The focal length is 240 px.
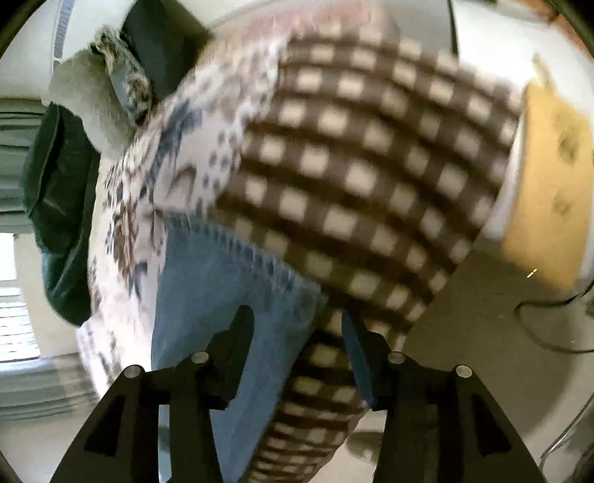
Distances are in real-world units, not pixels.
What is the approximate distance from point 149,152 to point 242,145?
0.719 ft

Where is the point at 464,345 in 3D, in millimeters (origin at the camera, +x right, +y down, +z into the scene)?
(361, 218, 371)

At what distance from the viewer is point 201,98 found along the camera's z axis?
0.740 feet

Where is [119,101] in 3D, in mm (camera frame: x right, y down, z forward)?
(-331, -266, 286)

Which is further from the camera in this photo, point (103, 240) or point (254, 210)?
point (103, 240)

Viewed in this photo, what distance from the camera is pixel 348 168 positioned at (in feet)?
0.432

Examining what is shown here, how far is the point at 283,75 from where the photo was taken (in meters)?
0.158

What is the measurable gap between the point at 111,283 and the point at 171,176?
0.346 metres

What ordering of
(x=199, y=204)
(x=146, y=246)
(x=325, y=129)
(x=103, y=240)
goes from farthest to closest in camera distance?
(x=103, y=240) > (x=146, y=246) > (x=199, y=204) > (x=325, y=129)

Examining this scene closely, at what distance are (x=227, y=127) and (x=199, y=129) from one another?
52mm

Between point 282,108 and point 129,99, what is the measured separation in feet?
1.099

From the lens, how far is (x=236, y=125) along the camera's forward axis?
18.1 centimetres

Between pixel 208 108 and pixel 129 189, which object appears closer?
pixel 208 108

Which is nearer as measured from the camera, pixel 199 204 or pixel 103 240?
pixel 199 204

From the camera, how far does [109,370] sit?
0.503 m

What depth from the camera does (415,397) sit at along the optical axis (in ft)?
0.171

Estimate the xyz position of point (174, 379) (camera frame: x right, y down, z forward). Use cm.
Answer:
(-4.2, 4.6, 6.1)

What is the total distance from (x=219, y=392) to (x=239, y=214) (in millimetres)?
133

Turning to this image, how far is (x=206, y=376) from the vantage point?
0.220 feet

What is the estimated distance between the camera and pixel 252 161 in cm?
16.8

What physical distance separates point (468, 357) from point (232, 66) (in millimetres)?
647

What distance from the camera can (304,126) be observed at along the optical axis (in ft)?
0.476

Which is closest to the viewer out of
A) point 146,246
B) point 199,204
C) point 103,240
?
point 199,204
